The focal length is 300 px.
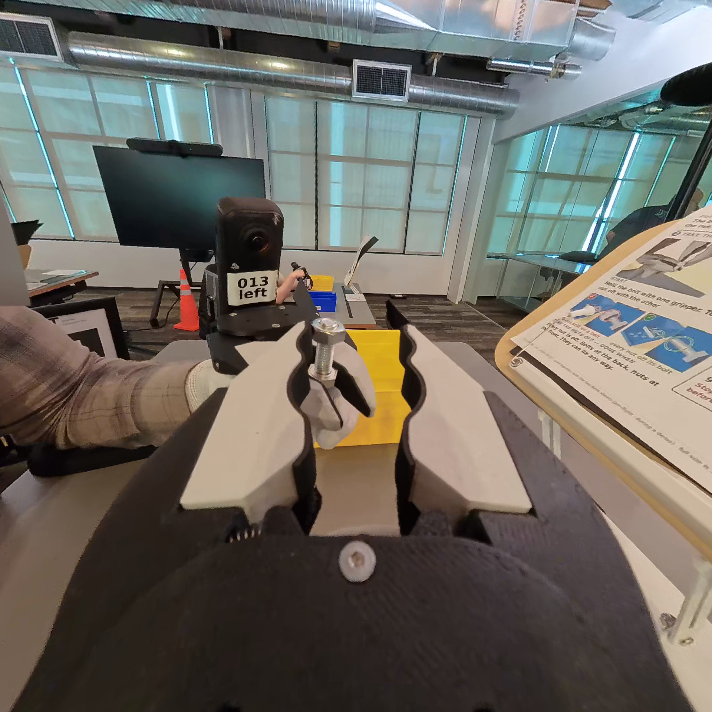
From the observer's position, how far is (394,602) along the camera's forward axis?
4.5 cm

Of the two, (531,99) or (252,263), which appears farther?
(531,99)

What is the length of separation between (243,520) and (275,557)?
1.6 cm

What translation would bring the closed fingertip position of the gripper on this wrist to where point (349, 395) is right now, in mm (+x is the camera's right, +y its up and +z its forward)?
(-4, -37, 15)

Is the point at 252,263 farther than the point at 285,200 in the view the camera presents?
No

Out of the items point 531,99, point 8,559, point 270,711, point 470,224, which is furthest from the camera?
point 470,224

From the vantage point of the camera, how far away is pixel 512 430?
0.079m

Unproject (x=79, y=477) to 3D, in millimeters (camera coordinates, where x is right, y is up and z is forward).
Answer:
(-333, -146, 360)

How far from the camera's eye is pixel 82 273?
2.601m

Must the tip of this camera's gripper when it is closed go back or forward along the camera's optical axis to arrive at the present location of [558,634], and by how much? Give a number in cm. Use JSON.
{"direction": "back", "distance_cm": 11.0}

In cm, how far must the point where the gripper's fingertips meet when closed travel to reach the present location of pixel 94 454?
40.5

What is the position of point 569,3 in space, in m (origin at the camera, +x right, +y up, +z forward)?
(1.728, 2.854, 2.419)

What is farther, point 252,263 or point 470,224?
point 470,224

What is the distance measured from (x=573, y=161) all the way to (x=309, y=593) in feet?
20.833

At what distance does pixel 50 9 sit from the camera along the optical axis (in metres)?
3.021

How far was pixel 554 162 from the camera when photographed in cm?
454.0

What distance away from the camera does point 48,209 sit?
166.17 inches

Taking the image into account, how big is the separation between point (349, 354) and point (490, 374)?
562 mm

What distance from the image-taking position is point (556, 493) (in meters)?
0.064

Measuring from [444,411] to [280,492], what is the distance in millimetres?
48

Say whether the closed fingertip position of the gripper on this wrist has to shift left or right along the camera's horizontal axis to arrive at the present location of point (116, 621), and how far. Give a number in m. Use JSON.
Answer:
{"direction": "left", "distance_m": 0.037}

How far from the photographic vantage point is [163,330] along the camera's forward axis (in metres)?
3.437

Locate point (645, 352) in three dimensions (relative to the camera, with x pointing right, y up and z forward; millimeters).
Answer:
(234, 3, 241)

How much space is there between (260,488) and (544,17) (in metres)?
3.995

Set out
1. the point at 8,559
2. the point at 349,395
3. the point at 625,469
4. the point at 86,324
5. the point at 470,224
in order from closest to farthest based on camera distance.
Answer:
the point at 349,395, the point at 625,469, the point at 8,559, the point at 86,324, the point at 470,224

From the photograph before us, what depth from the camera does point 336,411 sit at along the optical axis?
0.146m

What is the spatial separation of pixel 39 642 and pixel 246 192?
3.716m
